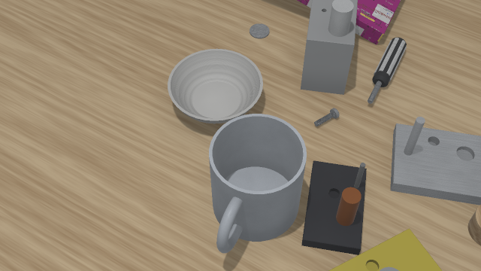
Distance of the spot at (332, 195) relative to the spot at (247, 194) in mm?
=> 123 millimeters
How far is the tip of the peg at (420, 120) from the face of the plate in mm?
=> 53 millimeters
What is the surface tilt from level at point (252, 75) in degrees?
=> 62 deg
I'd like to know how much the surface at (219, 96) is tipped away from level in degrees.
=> 0 deg
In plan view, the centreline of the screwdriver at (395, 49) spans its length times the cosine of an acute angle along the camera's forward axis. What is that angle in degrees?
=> 27 deg
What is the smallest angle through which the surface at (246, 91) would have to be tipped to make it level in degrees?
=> 43 deg
